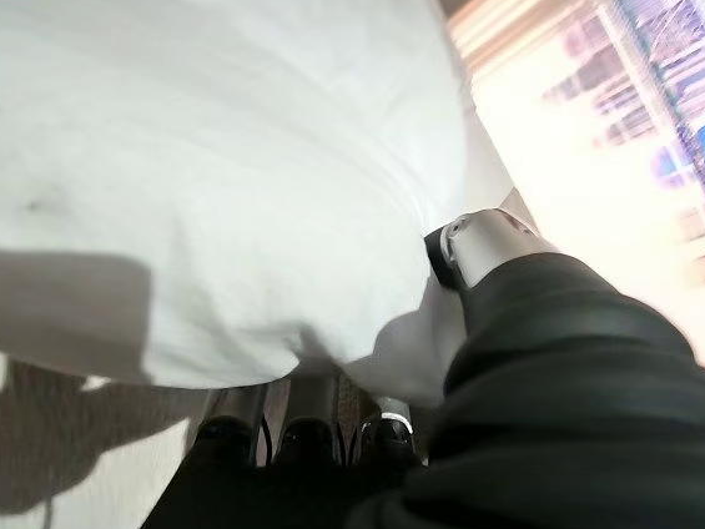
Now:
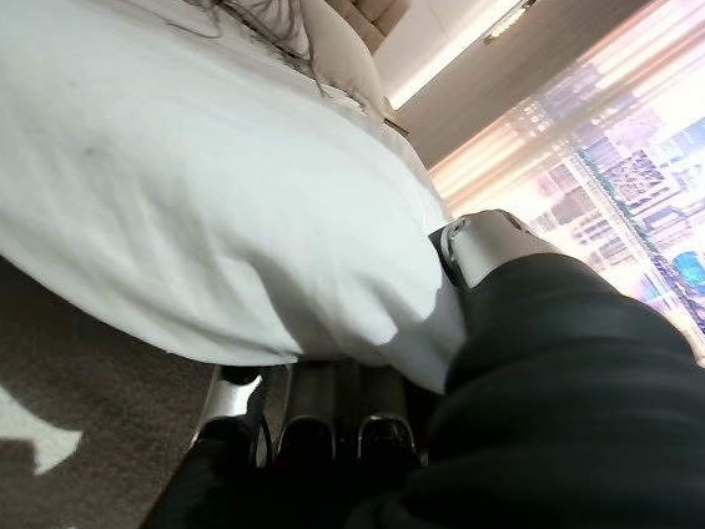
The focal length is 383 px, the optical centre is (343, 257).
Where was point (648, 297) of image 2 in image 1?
[664, 172]
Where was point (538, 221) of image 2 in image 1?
[560, 88]
